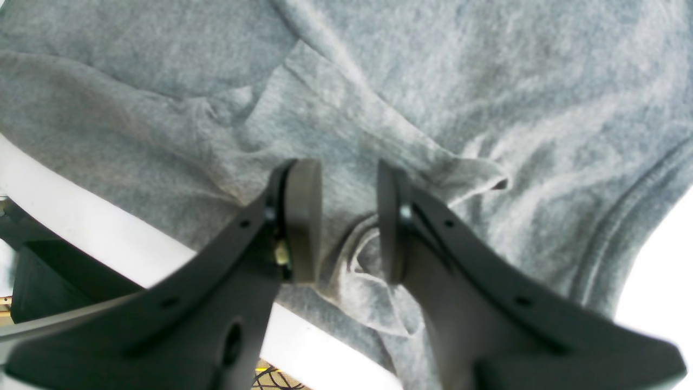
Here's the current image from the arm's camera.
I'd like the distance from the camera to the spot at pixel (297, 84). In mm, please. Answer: 190 millimetres
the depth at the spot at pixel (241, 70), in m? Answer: 0.207 metres
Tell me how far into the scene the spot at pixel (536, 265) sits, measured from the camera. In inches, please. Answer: 6.5 inches
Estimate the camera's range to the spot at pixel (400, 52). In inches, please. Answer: 7.1 inches
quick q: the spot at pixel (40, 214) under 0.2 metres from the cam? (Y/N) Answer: N
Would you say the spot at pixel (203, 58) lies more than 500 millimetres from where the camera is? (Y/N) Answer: N
